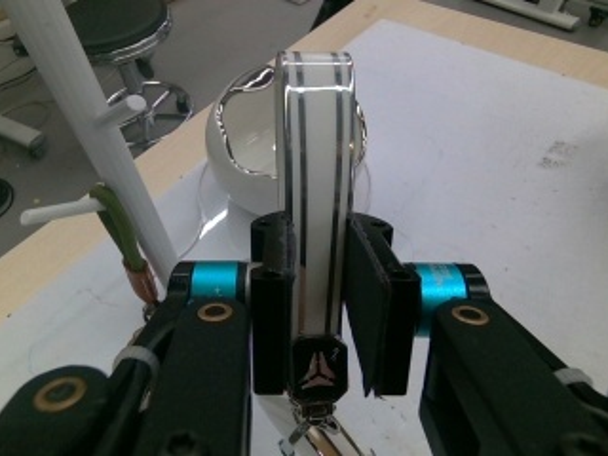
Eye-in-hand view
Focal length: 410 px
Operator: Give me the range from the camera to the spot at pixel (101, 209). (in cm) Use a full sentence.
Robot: The estimated depth of the spot at pixel (101, 209) from the camera is 21.9 centimeters.
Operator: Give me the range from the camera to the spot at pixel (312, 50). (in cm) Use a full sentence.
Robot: The estimated depth of the spot at pixel (312, 50) from the camera is 59.3 centimeters.
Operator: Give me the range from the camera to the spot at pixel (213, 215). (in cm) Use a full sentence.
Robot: The estimated depth of the spot at pixel (213, 215) from the camera is 37.6 centimeters.
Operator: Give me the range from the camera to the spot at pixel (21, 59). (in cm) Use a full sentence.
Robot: The estimated depth of the spot at pixel (21, 59) from the camera is 171.9 centimeters.
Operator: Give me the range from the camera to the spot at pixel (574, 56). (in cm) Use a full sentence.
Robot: The estimated depth of the spot at pixel (574, 56) from the camera is 56.6 centimeters.
